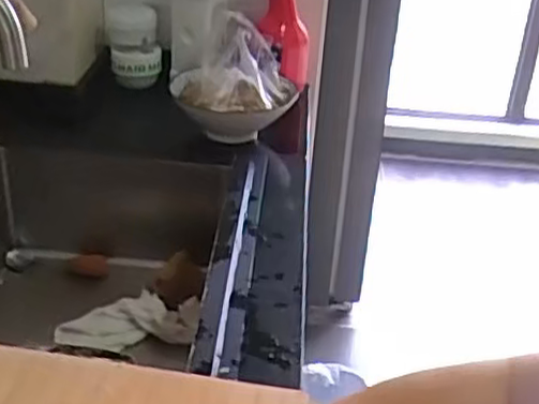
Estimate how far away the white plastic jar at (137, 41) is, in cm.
128.6
